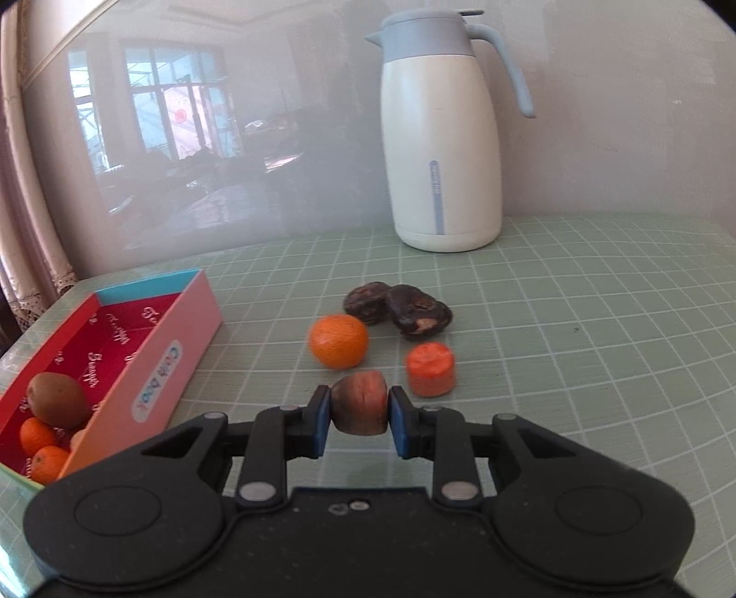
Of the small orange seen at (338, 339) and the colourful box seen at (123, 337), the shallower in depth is the small orange.
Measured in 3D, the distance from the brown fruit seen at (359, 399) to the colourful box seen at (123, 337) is 13 inches.
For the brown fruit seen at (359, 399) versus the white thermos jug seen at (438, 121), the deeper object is the white thermos jug.
